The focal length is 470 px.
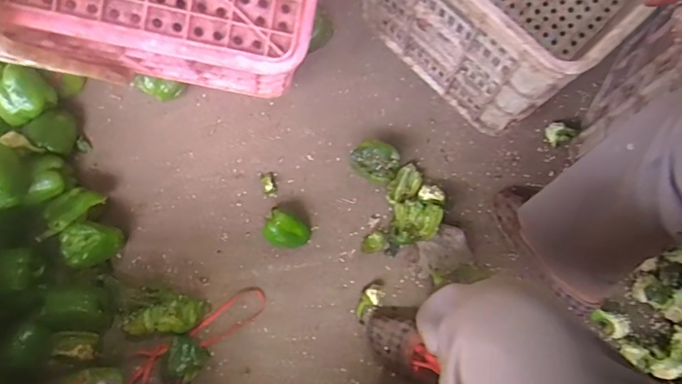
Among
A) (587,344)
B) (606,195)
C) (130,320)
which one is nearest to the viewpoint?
(587,344)

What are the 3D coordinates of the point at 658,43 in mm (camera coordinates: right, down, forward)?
(576, -269, 844)

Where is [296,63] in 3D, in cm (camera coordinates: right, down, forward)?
(-5.2, -14.8, 53.6)

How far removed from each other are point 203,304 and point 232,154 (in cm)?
27.2

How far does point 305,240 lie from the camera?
79.1 cm

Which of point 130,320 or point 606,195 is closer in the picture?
point 606,195

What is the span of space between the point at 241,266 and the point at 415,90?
47.0 centimetres

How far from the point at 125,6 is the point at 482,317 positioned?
472 millimetres

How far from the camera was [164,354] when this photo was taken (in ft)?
2.447

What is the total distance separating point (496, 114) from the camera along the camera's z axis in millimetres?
757

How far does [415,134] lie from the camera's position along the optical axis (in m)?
0.890

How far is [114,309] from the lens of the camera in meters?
0.747

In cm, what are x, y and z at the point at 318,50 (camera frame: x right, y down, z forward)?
(-4.4, -27.5, 90.3)

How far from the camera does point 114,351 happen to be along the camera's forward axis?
734mm

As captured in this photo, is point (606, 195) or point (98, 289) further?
point (98, 289)

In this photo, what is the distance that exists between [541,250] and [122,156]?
2.428 ft

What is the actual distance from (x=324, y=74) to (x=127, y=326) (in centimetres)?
56.2

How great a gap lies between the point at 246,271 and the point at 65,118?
412mm

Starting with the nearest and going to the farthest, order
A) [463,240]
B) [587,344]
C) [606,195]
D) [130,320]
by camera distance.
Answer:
1. [587,344]
2. [606,195]
3. [130,320]
4. [463,240]

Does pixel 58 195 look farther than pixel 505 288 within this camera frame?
Yes

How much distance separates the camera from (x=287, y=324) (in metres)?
0.778

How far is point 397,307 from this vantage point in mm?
797

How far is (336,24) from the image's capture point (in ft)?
2.997
